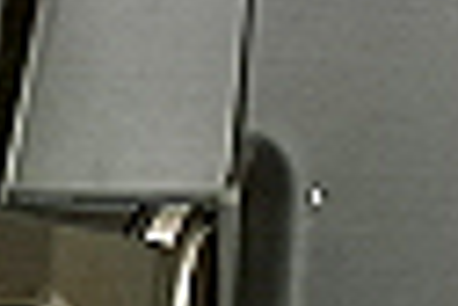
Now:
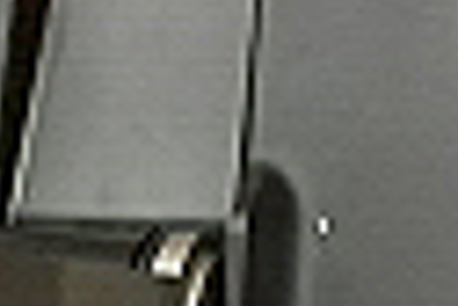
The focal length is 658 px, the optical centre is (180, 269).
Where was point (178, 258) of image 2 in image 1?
[170, 229]
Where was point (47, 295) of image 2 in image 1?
[33, 259]
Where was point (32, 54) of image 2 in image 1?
[25, 32]
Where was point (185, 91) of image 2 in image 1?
[178, 65]
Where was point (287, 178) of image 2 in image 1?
[279, 149]
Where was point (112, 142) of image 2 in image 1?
[105, 117]
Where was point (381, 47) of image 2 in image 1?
[375, 18]
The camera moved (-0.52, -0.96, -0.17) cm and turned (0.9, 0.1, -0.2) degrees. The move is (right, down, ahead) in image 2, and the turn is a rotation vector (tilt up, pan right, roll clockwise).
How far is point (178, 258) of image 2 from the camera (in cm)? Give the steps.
Same point in image 1: (170, 229)
Lens distortion: small
With the camera's turn undone = (170, 229) rotated by (-0.9, -0.1, 0.2) degrees = (169, 239)
Disparity in y = 239 - 258 = -19 px
Pixels from centre = 239 - 269 = -30 px
Depth = (focal length * move down - pixels from centre * move ahead) / disparity = (658 * (-0.96) - (-30) * (-0.17)) / (-19) = (-631.68 - 5.1) / (-19) = -636.78 / (-19) = 33.5 cm
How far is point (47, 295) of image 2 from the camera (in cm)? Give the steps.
Same point in image 1: (33, 259)
Lens distortion: small
With the camera's turn undone = (33, 259) rotated by (-0.9, -0.1, 0.2) degrees = (32, 269)
Disparity in y = 269 - 295 = -26 px
Pixels from centre = 269 - 269 = 0 px
Depth = (focal length * move down - pixels from centre * move ahead) / disparity = (658 * (-0.96) - 0 * (-0.17)) / (-26) = (-631.68 - 0) / (-26) = -631.68 / (-26) = 24.3 cm
